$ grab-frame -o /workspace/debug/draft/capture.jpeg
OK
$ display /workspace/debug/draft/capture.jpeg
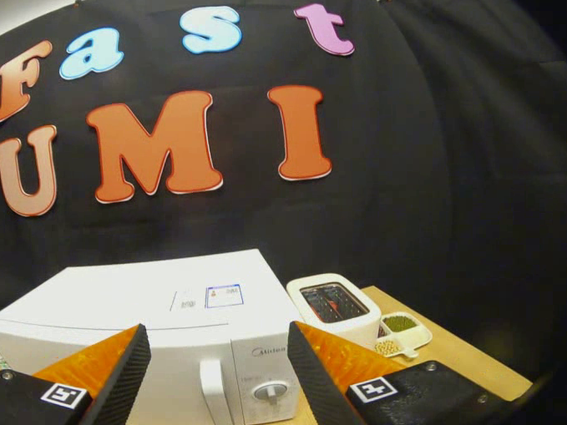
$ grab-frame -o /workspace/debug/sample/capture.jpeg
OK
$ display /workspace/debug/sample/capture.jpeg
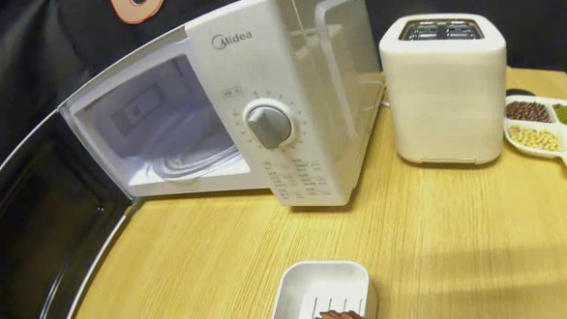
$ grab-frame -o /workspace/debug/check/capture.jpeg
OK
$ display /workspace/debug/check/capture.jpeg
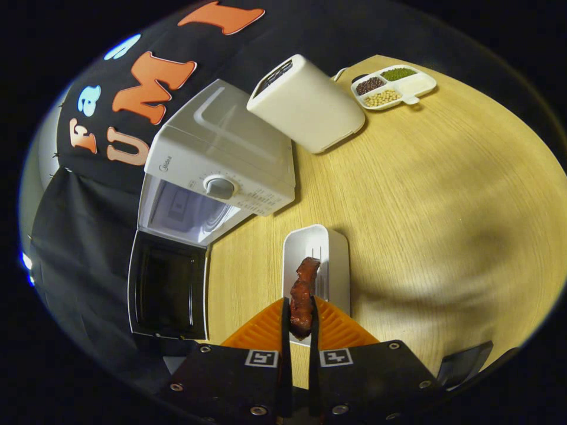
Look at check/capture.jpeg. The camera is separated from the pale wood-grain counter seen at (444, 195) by one hundred sixty millimetres.
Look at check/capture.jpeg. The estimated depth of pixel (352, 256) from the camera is two hundred twenty-six millimetres.
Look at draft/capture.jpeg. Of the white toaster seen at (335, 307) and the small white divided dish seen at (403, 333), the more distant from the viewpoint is the small white divided dish.
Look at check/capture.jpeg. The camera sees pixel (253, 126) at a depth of three hundred thirteen millimetres.
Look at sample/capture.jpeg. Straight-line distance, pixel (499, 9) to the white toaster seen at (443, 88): four hundred twenty-five millimetres.
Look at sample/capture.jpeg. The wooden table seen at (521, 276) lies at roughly one hundred eighty-seven millimetres from the camera.
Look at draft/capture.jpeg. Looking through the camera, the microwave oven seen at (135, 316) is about two hundred thirty-one millimetres away.
